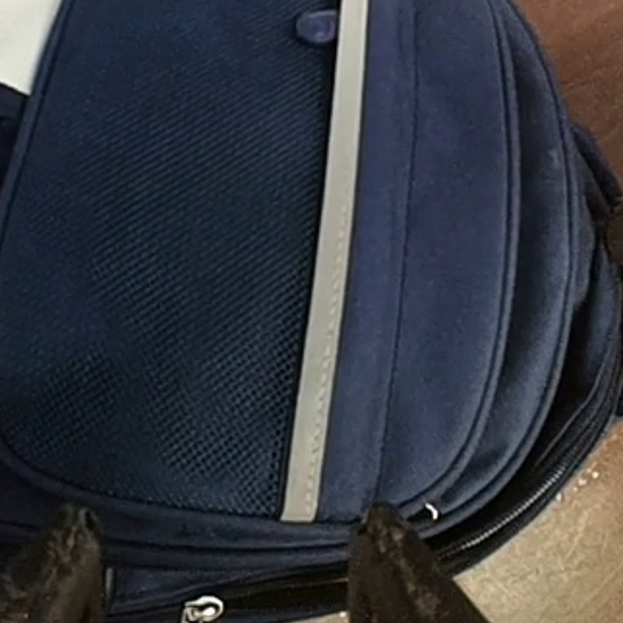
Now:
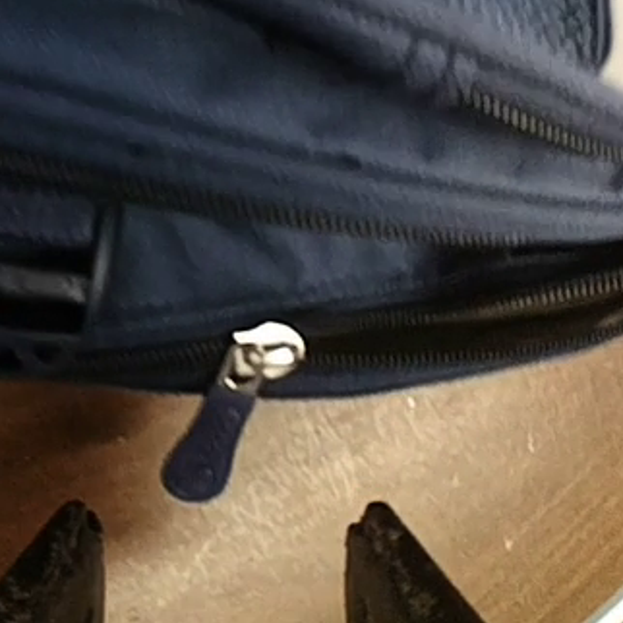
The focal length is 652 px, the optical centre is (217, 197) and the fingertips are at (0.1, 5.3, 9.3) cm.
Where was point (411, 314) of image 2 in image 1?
[285, 583]
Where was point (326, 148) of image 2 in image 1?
[182, 543]
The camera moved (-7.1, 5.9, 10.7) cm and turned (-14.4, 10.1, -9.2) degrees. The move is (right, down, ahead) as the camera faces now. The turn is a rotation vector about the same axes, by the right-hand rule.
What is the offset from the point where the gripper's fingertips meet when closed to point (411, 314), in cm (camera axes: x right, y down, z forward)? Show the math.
Same point in image 1: (285, 583)
Lens distortion: large, but it has little effect on this depth
Without the rotation = (285, 583) rotated by (14.4, -10.1, 9.2) degrees = (125, 385)
Shift in x = 125 - 411 = -286 px
Pixels from centre = 125 - 217 = -92 px
Depth = (focal length · move right - pixels from centre · move ahead) / shift = (652 · (-7.1) - (-92) · 10.7) / (-286) = (-4629.2 - (-984.4)) / (-286) = -3644.8 / (-286) = 12.7 cm
Right of the camera ≈ 4.0 cm
Down from the camera ≈ 2.4 cm
Offset = (right, down, depth) - fingertips = (4.0, 2.4, 12.7) - (0.1, 5.3, 9.3) = (3.9, -2.9, 3.4) cm
Between the fingers? no
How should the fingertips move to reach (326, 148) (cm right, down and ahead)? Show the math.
Same point in image 1: (182, 543)
Lens distortion: large, but it has little effect on this depth
Without the rotation = (182, 543) rotated by (14.4, -10.1, 9.2) degrees = (33, 344)
Shift in x = 33 - 326 = -293 px
Pixels from centre = 33 - 217 = -184 px
Depth = (focal length · move right - pixels from centre · move ahead) / shift = (652 · (-7.1) - (-184) · 10.7) / (-293) = (-4629.2 - (-1968.8)) / (-293) = -2660.4 / (-293) = 9.1 cm
Right of the camera = (x - centre x) · depth / focal length = (326 - 217) · 9.1 / 652 = 1.5 cm
Down from the camera = (y - centre y) · depth / focal length = (148 - 197) · 9.1 / 652 = -0.7 cm
Offset = (right, down, depth) - fingertips = (1.5, -0.7, 9.1) - (0.1, 5.3, 9.3) = (1.4, -6.0, -0.2) cm
Between the fingers? no
